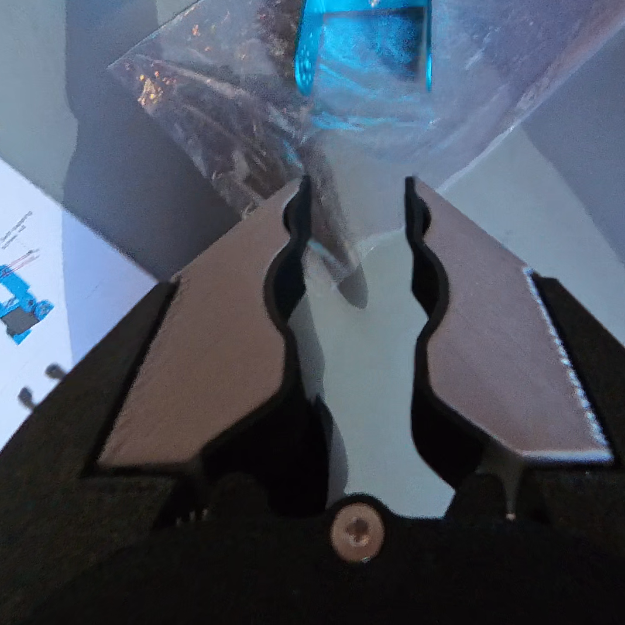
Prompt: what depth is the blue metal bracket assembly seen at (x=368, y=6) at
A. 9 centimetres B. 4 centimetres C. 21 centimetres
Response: C

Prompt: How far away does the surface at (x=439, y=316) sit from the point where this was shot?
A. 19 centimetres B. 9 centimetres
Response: B

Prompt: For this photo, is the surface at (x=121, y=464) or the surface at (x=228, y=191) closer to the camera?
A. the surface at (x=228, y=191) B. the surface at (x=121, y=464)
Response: B

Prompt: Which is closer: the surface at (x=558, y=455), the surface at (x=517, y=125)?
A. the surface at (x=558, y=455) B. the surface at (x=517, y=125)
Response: A

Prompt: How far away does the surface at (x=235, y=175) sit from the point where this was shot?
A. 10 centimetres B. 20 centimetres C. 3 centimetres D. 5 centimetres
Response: B

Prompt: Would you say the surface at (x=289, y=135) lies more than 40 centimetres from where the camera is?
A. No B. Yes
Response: A

